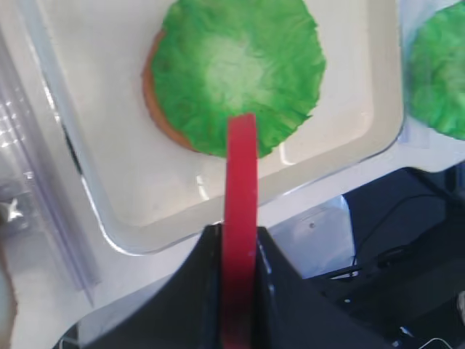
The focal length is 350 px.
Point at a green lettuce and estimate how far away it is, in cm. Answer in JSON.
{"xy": [235, 68], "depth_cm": 23.0}
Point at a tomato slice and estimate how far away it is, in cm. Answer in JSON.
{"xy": [240, 166], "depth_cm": 8.9}
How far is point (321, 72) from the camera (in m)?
0.250
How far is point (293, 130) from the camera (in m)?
0.253
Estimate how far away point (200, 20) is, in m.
0.216
